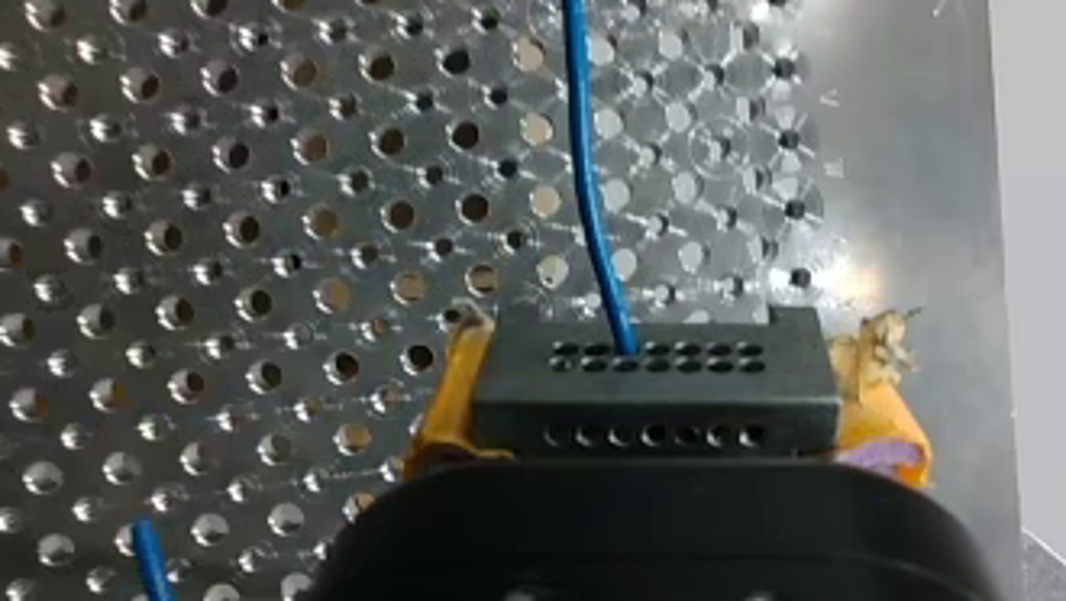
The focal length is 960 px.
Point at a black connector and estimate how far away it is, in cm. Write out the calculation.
Position in the image: (647, 376)
Edge pixels: (479, 382), (835, 382)
Size in the image = 835 − 479 = 356 px
True size ≈ 4.4 cm
Depth = focal length × true size / size in the image = 960 × 4.4 / 356 = 11.9 cm
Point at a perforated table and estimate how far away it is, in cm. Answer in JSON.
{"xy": [214, 150], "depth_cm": 26.0}
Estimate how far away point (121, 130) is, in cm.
25.7
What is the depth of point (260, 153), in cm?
26.2
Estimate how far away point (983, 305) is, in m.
0.290
